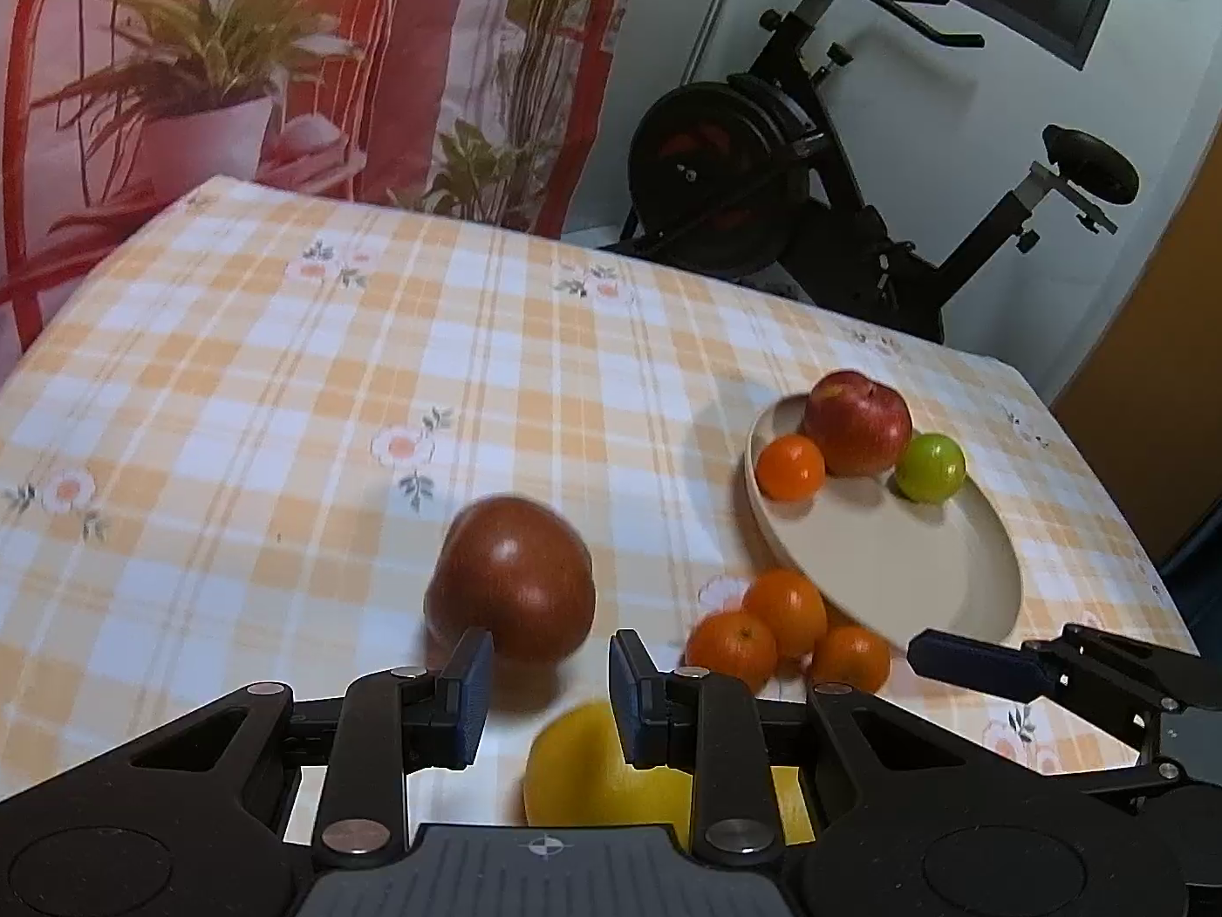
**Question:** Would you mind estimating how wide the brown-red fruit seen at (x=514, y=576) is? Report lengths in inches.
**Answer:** 2.2 inches.

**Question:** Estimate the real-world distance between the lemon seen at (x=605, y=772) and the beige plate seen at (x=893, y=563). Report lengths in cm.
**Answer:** 24.0 centimetres.

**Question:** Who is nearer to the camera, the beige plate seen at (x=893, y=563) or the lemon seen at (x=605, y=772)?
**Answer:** The lemon.

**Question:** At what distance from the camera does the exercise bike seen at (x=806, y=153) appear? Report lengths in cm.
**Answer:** 112.5 centimetres.

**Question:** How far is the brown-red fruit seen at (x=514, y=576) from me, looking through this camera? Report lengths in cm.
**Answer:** 20.5 centimetres.

